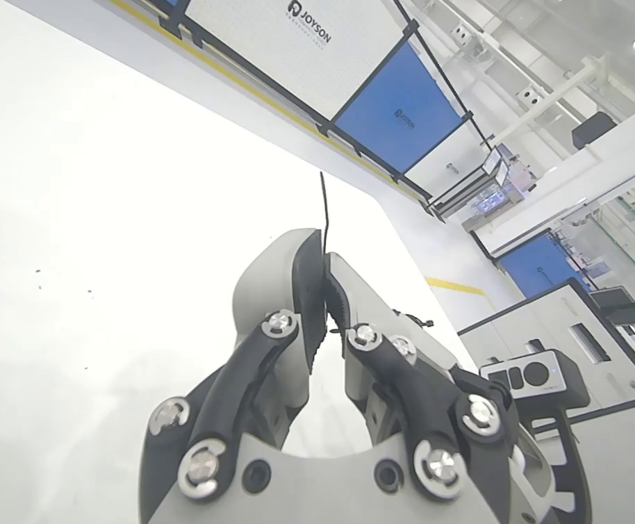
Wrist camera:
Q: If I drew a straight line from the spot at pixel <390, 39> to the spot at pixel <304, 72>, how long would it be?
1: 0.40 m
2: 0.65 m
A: 2
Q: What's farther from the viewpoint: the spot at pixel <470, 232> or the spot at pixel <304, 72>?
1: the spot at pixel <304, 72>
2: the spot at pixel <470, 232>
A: 2
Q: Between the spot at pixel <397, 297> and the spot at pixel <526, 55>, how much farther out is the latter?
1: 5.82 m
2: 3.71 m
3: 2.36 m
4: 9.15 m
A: 2
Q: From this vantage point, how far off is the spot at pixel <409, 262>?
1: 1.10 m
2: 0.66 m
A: 2
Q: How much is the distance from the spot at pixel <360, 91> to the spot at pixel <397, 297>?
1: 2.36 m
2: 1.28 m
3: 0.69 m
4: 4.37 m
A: 1
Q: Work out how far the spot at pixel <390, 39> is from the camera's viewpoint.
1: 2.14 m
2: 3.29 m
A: 1
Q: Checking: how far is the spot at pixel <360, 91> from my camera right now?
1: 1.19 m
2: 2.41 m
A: 2
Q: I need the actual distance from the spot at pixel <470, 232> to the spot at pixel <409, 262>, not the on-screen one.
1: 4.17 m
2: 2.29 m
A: 1
